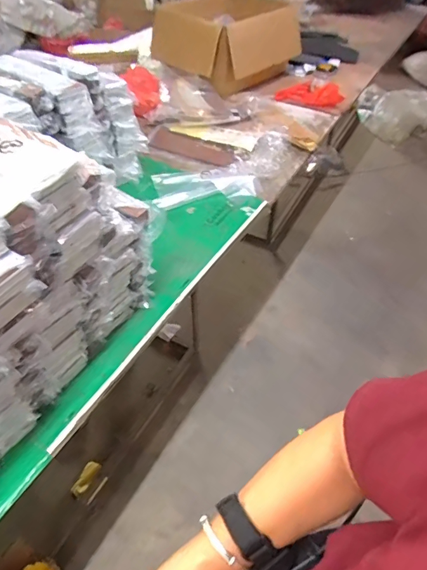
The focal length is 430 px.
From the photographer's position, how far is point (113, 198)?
0.792 metres

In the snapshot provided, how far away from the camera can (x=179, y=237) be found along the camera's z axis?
1.018m

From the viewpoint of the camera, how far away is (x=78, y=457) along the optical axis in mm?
1265

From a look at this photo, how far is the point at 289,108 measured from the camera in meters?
1.458

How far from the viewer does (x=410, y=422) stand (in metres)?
0.232

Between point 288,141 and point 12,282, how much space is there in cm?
101.8

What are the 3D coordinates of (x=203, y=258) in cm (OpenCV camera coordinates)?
(-2.4, -6.2, 102.0)

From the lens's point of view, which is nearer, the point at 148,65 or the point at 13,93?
the point at 13,93

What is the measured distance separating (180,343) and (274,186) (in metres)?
0.652

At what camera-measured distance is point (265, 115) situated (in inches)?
53.03

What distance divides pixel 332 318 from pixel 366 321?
0.127 m

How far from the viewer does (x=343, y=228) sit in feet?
6.227

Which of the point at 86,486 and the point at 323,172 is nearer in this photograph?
the point at 86,486

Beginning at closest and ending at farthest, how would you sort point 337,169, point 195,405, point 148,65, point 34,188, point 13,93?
point 34,188, point 13,93, point 195,405, point 148,65, point 337,169

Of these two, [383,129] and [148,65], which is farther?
[383,129]

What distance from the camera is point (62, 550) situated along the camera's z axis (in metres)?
1.097

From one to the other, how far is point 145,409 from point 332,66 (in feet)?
4.434

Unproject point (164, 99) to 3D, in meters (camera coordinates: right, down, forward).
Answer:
(-0.156, -0.585, 1.362)

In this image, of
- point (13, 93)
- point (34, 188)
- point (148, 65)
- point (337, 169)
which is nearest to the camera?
point (34, 188)

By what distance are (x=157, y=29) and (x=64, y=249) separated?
1.205m

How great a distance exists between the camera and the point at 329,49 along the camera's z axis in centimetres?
155.4

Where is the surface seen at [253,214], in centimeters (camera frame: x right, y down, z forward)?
(10.3, -17.9, 109.8)

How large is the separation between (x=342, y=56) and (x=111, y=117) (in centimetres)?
97.4
